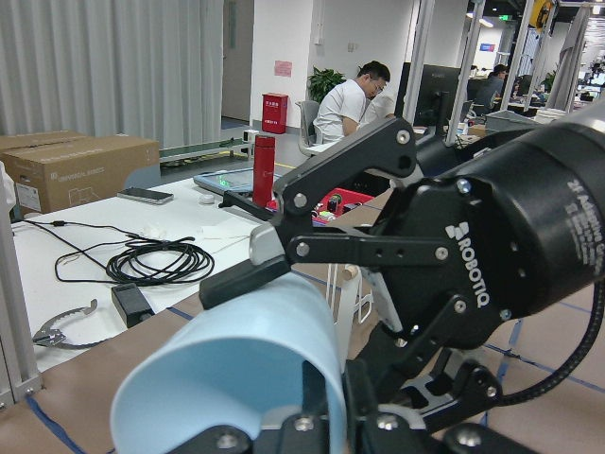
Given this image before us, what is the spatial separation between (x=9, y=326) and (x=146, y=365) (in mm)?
394

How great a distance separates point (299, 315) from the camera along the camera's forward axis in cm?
15.9

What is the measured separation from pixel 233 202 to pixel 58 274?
1.844 feet

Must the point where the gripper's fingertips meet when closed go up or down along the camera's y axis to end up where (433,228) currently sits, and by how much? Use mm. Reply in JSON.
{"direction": "up", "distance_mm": 58}

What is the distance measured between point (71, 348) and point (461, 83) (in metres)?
1.64

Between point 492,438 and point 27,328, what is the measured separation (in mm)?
517

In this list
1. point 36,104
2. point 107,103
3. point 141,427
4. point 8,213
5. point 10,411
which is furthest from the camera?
point 107,103

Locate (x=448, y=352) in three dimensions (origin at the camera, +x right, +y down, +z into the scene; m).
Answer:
(0.069, 0.059, 0.209)

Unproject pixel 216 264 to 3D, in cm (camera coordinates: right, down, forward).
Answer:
(-20.4, 8.2, 101.7)

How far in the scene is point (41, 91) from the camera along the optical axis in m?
3.26

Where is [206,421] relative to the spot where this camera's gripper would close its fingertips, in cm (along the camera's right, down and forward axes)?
(-5.3, 2.2, 2.0)

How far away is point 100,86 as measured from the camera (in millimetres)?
3654

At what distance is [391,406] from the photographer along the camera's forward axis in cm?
13.3

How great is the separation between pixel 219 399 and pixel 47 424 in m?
0.40

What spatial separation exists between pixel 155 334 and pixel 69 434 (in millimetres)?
188

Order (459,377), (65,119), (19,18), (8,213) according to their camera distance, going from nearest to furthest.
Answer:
(459,377), (8,213), (19,18), (65,119)

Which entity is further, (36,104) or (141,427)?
(36,104)

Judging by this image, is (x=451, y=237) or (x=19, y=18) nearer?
(x=451, y=237)

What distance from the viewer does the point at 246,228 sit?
122.9cm

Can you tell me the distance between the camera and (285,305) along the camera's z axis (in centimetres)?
16.2

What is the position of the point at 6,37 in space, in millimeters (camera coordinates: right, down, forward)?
(-2043, -1310, 2979)

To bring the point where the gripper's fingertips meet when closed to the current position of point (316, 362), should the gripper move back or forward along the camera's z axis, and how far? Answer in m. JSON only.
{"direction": "back", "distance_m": 0.024}

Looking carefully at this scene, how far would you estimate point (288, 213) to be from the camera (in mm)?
169

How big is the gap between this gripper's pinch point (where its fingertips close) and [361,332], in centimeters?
51.6

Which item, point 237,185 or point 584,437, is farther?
point 237,185

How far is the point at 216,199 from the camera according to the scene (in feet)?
4.67

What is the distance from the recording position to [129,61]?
3.81 meters
